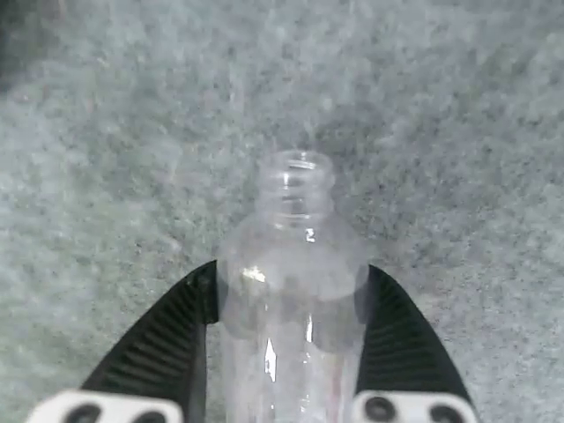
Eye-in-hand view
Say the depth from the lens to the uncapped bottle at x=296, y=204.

11.7 centimeters

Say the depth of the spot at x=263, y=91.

11.3 centimeters

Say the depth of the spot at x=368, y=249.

13.0 centimeters

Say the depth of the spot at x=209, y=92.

11.3 centimeters

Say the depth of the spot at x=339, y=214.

12.3 centimeters

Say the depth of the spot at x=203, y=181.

12.3 centimeters

